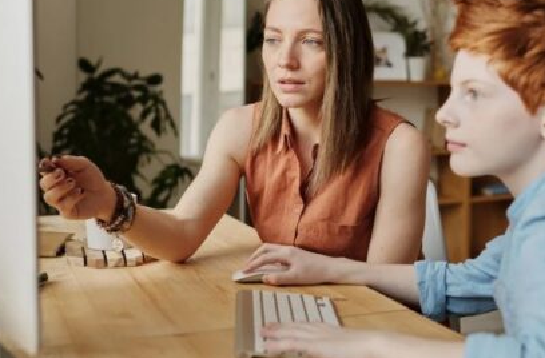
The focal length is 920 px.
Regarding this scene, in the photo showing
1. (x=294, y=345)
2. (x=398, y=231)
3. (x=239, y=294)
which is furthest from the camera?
(x=398, y=231)

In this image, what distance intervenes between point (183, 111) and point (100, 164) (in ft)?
1.94

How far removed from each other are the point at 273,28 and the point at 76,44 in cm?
293

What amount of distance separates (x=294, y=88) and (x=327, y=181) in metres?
0.20

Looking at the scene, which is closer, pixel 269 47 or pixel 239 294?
pixel 239 294

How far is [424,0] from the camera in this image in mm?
5155

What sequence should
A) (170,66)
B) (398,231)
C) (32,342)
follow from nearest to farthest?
(32,342) < (398,231) < (170,66)

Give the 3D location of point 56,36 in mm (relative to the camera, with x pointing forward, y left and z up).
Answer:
(4532, 1064, 702)

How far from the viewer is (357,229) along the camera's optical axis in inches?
72.1

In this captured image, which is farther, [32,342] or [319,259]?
[319,259]

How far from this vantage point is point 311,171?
188 cm

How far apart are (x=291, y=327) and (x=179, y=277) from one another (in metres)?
0.51

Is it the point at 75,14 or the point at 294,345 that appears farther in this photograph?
the point at 75,14

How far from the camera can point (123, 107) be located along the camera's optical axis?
14.2 ft

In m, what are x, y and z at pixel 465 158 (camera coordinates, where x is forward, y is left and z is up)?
(1.15, -0.24, 0.03)

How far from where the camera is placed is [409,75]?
4.96 metres

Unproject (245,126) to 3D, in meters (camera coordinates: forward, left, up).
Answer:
(1.95, 0.06, 0.11)

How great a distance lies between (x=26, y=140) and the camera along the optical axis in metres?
0.79

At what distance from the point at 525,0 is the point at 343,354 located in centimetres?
49

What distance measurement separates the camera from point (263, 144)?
1.91 m

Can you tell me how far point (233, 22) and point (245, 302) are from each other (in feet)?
11.2

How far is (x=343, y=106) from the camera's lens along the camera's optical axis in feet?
5.96

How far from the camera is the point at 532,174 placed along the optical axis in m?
1.13
